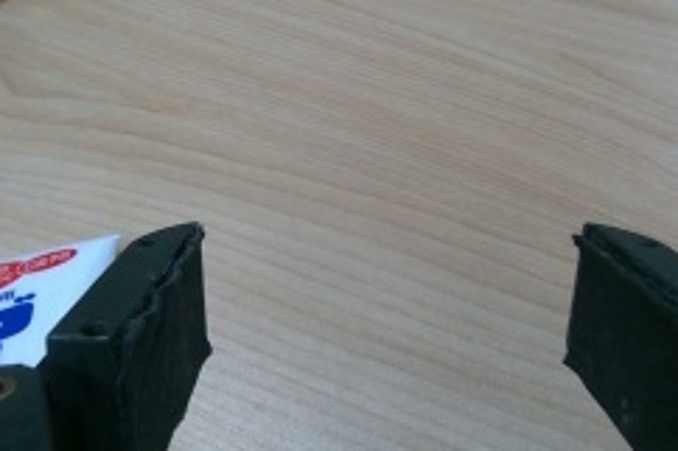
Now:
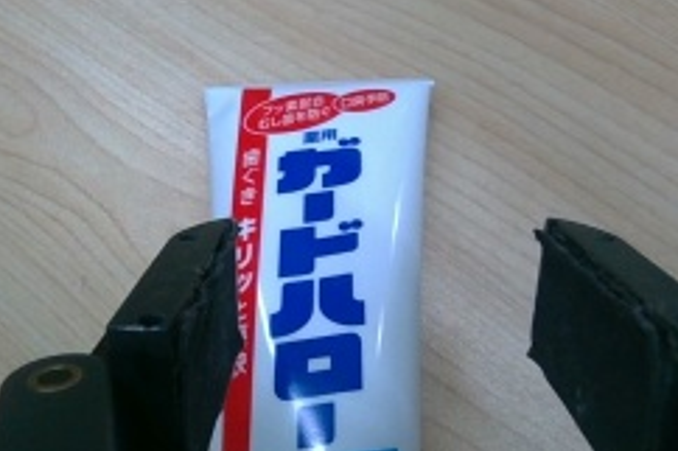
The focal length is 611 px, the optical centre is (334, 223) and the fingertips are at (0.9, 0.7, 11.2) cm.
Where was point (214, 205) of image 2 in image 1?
out of view
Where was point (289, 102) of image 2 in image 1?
out of view
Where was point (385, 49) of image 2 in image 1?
[89, 218]
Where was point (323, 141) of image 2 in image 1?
[0, 302]
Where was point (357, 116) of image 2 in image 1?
[37, 275]
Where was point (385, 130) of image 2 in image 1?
[61, 281]
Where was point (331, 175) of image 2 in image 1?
[2, 330]
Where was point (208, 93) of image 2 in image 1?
out of view
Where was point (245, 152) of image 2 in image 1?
out of view
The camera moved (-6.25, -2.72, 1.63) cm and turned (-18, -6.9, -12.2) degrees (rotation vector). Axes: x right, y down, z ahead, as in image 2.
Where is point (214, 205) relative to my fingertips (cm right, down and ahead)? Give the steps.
In image 1: out of view, so can't triangulate
Estimated depth ≈ 14.6 cm
Right of the camera = (x − centre x) × depth ÷ focal length = (214 − 334) × 14.6 ÷ 611 = -2.9 cm
Down from the camera = (y − centre y) × depth ÷ focal length = (205 − 223) × 14.6 ÷ 611 = -0.4 cm
From the fingertips = (right, down, depth) − fingertips = (-2.9, -0.4, 14.6) − (0.9, 0.7, 11.2) = (-3.8, -1.1, 3.4) cm
Between the fingers? no
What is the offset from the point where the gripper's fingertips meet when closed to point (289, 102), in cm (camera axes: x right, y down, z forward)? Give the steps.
In image 1: out of view, so can't triangulate
Estimated depth ≈ 15.5 cm
Right of the camera = (x − centre x) × depth ÷ focal length = (289 − 334) × 15.5 ÷ 611 = -1.1 cm
Down from the camera = (y − centre y) × depth ÷ focal length = (102 − 223) × 15.5 ÷ 611 = -3.1 cm
From the fingertips = (right, down, depth) − fingertips = (-1.1, -3.1, 15.5) − (0.9, 0.7, 11.2) = (-2.0, -3.8, 4.3) cm
Between the fingers? no
